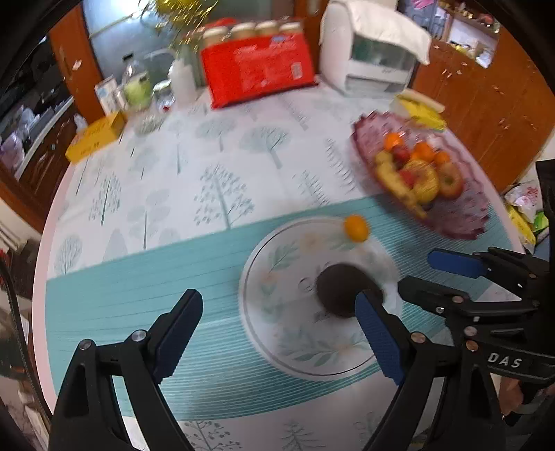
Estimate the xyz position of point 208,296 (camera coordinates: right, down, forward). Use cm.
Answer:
(-7.9, 7.2, 23.5)

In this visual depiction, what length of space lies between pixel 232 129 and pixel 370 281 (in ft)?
1.187

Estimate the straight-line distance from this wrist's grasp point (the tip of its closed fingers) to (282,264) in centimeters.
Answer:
12.4

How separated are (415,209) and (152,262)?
14.17 inches

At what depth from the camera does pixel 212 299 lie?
0.763 feet

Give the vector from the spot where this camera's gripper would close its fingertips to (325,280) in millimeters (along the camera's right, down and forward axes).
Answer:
(48, 9, 68)

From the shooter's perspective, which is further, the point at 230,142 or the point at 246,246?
the point at 230,142

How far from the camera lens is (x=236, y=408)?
174 millimetres

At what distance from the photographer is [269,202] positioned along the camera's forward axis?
0.296 meters

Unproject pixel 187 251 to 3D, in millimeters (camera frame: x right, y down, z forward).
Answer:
(-115, 21, 260)

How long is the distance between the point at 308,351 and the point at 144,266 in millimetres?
234

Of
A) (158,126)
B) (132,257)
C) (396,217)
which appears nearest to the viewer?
(132,257)

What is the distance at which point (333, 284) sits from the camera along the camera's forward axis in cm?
19.3

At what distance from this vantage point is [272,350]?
20.8 cm

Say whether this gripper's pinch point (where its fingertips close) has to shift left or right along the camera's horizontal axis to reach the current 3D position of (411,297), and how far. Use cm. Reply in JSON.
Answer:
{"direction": "right", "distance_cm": 9.2}

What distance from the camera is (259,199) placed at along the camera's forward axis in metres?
0.299

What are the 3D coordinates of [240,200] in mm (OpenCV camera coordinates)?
(-50, -49, 298)

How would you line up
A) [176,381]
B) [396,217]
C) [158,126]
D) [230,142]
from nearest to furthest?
[176,381], [396,217], [230,142], [158,126]

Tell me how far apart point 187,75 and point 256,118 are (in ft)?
0.764

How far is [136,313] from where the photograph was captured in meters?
0.218

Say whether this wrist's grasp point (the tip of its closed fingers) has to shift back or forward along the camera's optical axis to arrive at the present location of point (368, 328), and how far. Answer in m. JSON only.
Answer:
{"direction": "back", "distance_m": 0.040}

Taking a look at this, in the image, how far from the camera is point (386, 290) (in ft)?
0.780

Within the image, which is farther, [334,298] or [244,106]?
[244,106]

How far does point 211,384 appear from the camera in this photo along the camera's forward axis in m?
0.186

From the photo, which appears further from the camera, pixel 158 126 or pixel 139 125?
pixel 158 126

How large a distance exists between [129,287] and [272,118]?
0.404 m

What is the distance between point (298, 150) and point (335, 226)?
0.157 meters
